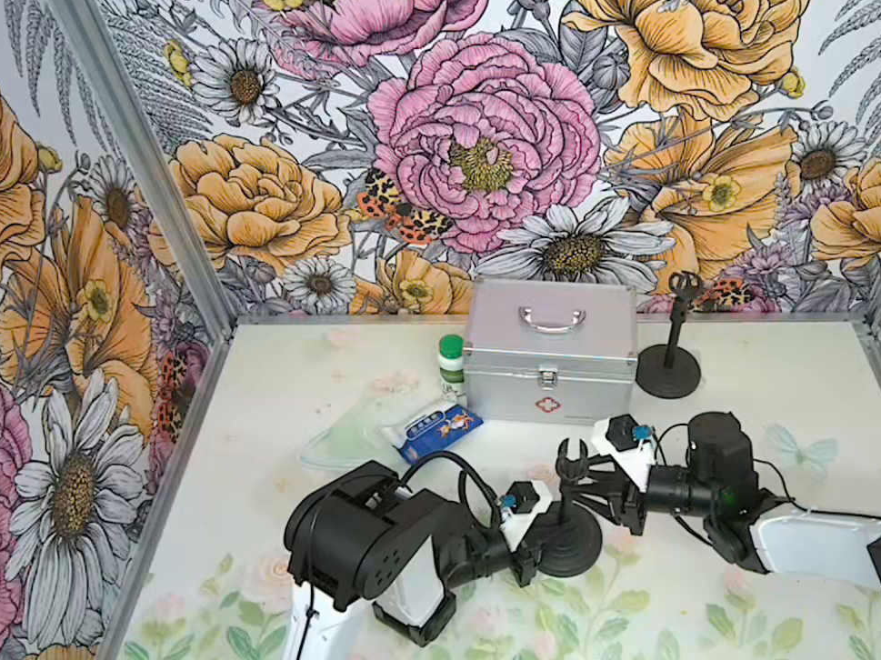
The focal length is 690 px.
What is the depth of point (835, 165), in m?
1.039
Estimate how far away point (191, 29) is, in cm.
88.7
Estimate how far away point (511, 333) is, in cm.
101.5
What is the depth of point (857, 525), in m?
0.577
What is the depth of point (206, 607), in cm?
90.2
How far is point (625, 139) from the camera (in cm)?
101.0
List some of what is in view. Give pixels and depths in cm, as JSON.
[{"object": "black round stand base", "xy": [651, 370], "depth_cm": 115.7}, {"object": "blue snack packet", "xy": [431, 435], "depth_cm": 105.1}, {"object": "green capped white bottle", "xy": [449, 355], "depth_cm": 105.6}, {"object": "clear plastic bag", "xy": [365, 435], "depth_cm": 107.6}]
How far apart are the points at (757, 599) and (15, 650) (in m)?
0.882
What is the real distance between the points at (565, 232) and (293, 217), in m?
0.441
